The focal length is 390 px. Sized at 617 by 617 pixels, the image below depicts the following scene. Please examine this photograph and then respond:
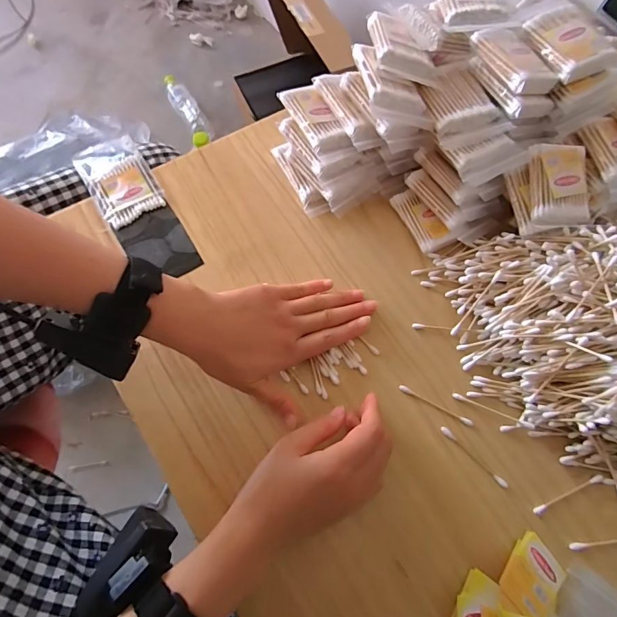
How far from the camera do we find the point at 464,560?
0.314 m

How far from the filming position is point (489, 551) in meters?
0.317

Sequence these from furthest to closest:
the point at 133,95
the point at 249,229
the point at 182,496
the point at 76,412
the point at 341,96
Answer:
the point at 133,95, the point at 76,412, the point at 249,229, the point at 341,96, the point at 182,496

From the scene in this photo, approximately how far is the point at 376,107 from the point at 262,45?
1.132 meters

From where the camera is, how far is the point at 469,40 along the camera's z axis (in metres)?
0.364

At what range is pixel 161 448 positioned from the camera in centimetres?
33.6

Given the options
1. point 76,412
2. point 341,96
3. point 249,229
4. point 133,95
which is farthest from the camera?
point 133,95

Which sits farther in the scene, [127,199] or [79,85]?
[79,85]

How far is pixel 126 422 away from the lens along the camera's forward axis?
866mm

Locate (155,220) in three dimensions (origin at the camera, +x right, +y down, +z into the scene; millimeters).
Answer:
(-159, -91, 412)

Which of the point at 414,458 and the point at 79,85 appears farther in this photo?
the point at 79,85

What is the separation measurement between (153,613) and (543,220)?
0.434m

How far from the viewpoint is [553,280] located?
1.112 ft

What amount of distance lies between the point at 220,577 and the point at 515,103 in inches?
17.41

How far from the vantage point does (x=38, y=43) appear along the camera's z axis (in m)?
1.218

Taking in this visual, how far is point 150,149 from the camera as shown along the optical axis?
1.615 feet

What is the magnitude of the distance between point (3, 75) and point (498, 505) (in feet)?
5.302

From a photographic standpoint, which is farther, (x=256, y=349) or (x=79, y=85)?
(x=79, y=85)

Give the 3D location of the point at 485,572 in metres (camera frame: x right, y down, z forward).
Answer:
(0.144, 0.215, 0.310)

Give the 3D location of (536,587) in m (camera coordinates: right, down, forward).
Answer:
(0.180, 0.220, 0.300)

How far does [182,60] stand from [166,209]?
1062 mm

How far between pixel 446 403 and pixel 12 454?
0.420 meters

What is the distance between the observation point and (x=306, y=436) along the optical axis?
0.303 m
